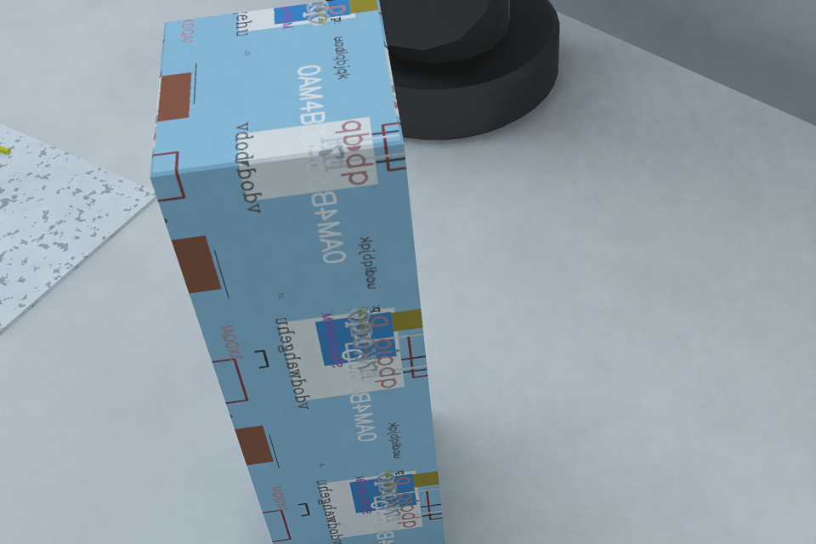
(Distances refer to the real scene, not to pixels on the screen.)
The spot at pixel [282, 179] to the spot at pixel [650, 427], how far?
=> Roughly 0.244 metres.
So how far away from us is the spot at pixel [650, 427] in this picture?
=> The depth is 0.450 metres.
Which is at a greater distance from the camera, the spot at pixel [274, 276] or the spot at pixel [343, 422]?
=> The spot at pixel [343, 422] is further away.
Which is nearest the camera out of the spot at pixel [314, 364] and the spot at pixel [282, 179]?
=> The nearer one is the spot at pixel [282, 179].
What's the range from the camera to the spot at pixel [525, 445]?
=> I'd estimate 0.449 metres.
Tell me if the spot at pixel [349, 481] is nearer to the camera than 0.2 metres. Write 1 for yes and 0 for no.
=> 0
